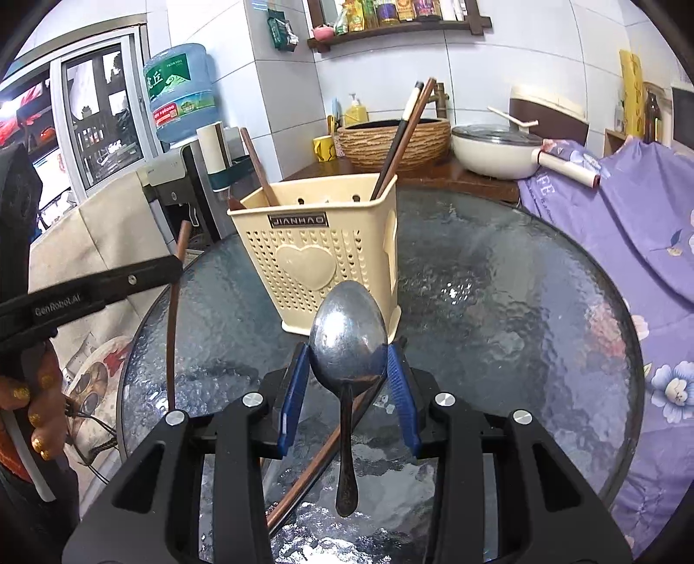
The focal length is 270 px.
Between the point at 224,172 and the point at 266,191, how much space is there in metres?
0.655

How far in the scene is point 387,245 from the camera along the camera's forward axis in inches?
8.15

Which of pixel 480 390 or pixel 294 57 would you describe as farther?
pixel 294 57

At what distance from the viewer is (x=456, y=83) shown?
773mm

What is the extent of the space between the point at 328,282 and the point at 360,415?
0.394 feet

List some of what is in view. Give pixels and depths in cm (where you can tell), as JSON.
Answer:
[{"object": "round glass table", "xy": [499, 304]}, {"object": "cream perforated utensil holder", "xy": [317, 243], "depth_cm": 20.7}, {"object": "metal spoon", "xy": [347, 334], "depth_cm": 11.8}]

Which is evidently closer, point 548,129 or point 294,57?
point 548,129

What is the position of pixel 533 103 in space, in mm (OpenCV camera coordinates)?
(574, -545, 531)

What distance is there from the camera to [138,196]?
0.811 m

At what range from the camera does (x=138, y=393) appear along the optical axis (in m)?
0.250

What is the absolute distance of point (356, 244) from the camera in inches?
7.66

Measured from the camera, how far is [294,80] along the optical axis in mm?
846

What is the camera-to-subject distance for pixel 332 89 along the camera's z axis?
98.7 centimetres

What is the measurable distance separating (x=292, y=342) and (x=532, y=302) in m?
0.294

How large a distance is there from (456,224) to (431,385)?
1.393 ft

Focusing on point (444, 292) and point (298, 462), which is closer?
point (298, 462)

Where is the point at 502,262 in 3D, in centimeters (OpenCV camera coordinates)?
(22.7, -2.6, 34.0)

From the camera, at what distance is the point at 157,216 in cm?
91.4
